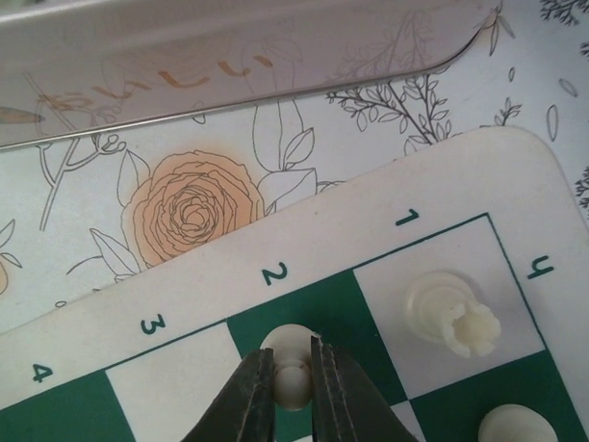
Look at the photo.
In terms of distance to the camera, between the cream-white pawn located at [286, 337] and the cream rook located at [450, 318] the larger belongs to the cream-white pawn.
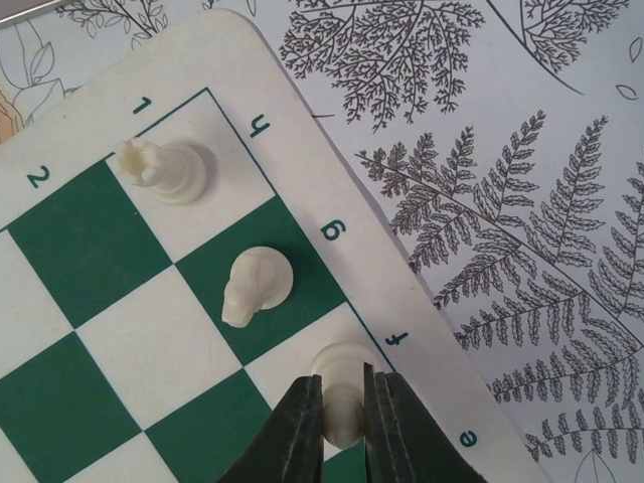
In terms of distance to the camera, between the cream knight located at [255, 285] and the surface at [176, 445] the larger belongs to the surface at [176, 445].
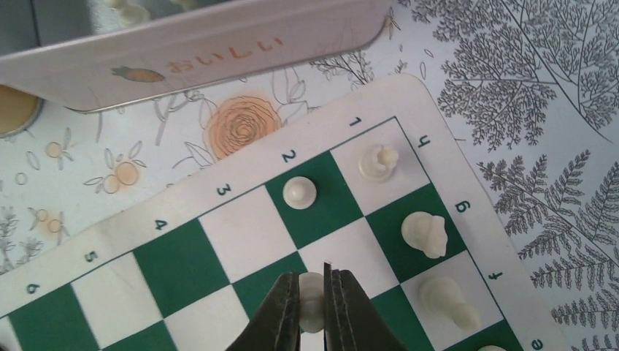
In terms of distance to the camera, between the rook located at [380, 161] and the surface at [218, 163] the larger belongs to the surface at [218, 163].
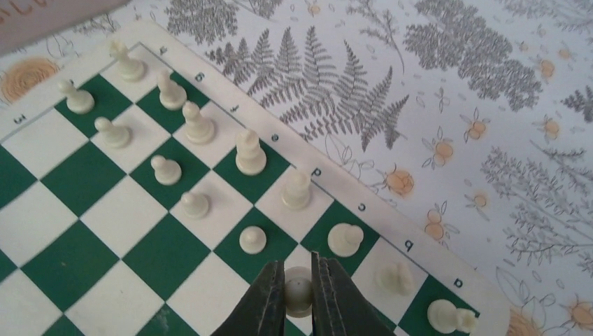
In terms of distance to the camera, between the surface at [385, 118] and the cream pawn located at [298, 292] the larger belongs to the surface at [385, 118].
